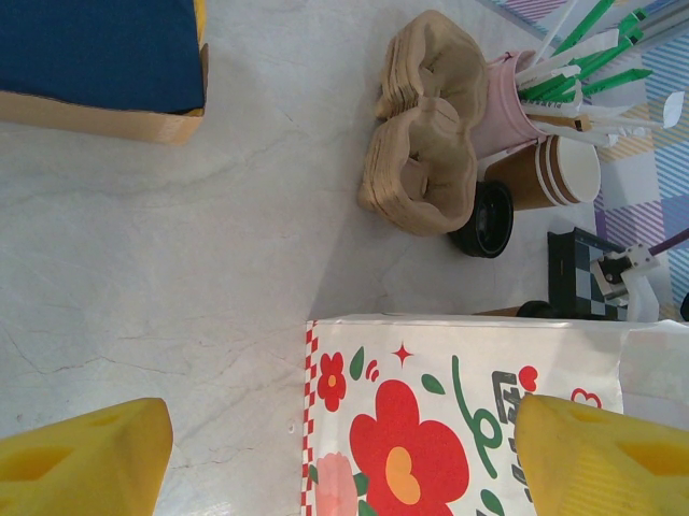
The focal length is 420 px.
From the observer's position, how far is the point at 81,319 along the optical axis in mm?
288

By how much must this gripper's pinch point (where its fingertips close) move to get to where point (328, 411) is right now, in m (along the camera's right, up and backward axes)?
(-0.008, -0.086, -0.244)

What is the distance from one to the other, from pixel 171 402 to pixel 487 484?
0.734 feet

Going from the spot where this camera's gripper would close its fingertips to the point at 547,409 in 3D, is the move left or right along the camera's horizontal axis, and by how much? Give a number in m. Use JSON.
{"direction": "right", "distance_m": 0.039}

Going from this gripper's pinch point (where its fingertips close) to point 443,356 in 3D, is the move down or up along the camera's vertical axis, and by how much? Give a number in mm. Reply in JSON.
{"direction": "down", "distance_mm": 21}

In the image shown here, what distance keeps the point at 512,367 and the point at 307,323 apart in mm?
214

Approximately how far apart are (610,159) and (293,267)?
27.55 inches

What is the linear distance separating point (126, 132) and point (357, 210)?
221mm

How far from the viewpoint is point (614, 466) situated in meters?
0.062

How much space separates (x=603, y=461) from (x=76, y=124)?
335 millimetres

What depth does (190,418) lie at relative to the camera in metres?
0.319

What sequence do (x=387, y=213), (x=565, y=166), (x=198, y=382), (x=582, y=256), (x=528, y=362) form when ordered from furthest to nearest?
(x=582, y=256)
(x=565, y=166)
(x=387, y=213)
(x=198, y=382)
(x=528, y=362)

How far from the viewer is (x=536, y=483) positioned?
85 mm

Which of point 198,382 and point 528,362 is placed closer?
point 528,362

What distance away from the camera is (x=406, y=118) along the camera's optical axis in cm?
37.3

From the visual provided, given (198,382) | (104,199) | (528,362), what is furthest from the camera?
(198,382)

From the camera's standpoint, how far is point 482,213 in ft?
1.662

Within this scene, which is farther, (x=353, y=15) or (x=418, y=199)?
(x=353, y=15)

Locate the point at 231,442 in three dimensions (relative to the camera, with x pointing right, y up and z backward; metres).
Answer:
(-0.085, -0.146, -0.335)

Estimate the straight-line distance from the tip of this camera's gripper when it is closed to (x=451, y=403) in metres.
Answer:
0.163

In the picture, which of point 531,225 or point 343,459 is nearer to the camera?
point 343,459

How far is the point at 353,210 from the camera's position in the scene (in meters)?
0.431

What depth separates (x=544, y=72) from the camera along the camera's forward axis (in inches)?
14.98

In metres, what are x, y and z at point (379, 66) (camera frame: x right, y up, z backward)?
(0.046, 0.219, -0.477)

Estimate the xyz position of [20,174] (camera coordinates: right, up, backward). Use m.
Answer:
(-0.211, 0.056, -0.278)

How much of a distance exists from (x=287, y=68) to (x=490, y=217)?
29.1 centimetres

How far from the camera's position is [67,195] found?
0.292 meters
